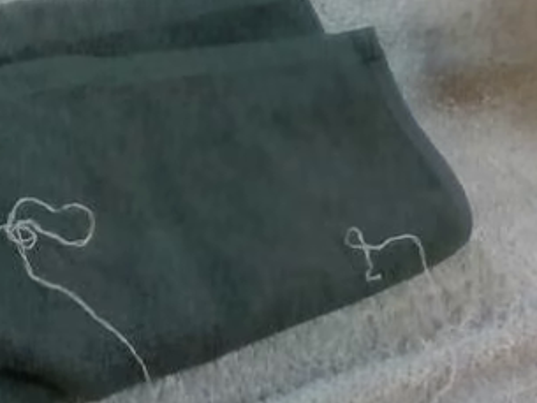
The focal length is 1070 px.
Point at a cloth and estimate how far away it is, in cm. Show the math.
Position in the image: (226, 162)
Edge pixels: (17, 3), (157, 375)
Apparent span = √((157 − 17)² + (375 − 3)²) = 397 px
Physical span ≈ 13.4 cm
Depth = focal length × physical span / apparent span = 1070 × 13.4 / 397 = 36.1 cm
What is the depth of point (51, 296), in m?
0.324
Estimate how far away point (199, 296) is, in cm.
35.6
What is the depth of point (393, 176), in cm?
42.8
